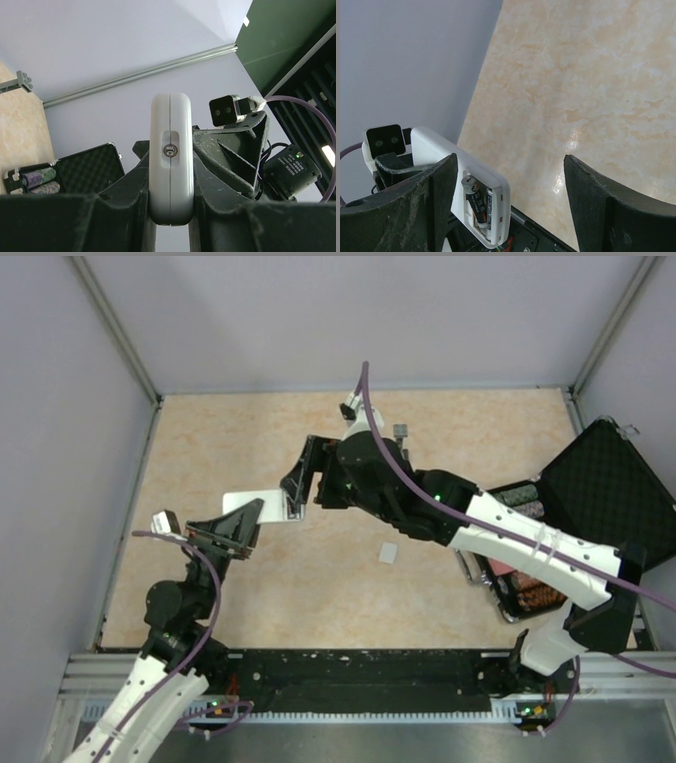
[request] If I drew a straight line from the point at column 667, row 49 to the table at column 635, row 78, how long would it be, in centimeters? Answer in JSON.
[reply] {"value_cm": 6.6}
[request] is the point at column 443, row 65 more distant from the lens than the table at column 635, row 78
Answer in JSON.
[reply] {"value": true}
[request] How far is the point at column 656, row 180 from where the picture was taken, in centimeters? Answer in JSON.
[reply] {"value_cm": 35.9}
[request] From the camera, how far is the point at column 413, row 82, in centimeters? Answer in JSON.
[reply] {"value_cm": 59.9}
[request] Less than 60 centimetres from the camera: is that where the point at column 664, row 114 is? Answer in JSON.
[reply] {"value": true}
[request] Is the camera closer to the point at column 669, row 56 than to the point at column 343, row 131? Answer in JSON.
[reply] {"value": true}
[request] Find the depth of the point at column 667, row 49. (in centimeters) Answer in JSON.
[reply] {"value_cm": 37.7}
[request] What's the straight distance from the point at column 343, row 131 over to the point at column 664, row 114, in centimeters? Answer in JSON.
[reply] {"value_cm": 65.0}
